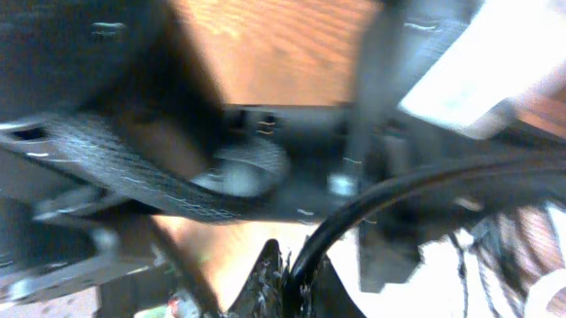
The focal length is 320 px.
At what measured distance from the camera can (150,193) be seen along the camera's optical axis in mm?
95

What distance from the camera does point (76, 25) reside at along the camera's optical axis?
7.2 centimetres

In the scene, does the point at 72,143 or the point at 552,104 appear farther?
the point at 552,104

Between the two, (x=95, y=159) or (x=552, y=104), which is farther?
(x=552, y=104)

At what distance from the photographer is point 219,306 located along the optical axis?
486 mm

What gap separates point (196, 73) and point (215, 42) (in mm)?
479

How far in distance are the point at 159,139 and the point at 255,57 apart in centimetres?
39.9

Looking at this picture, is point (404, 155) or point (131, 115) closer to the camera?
point (131, 115)

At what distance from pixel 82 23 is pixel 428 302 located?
0.315 meters

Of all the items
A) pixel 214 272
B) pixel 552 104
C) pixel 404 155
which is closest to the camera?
pixel 404 155

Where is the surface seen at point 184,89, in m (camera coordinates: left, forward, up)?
(0.027, 0.087, 0.019)

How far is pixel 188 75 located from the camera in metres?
0.087

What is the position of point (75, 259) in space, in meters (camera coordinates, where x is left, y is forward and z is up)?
(0.078, 0.119, -0.038)

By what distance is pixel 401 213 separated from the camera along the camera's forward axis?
0.356ft

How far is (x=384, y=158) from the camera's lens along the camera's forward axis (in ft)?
0.394

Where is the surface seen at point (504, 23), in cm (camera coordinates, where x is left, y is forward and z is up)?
(-4.7, 6.6, 2.9)

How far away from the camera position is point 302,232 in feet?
1.246

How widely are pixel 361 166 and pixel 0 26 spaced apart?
11.4 cm

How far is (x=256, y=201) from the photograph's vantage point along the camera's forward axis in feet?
0.420

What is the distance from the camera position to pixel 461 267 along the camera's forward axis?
0.862 feet

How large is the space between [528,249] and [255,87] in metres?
0.359

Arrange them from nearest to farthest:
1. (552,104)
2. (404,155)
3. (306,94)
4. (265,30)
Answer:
(404,155), (552,104), (306,94), (265,30)
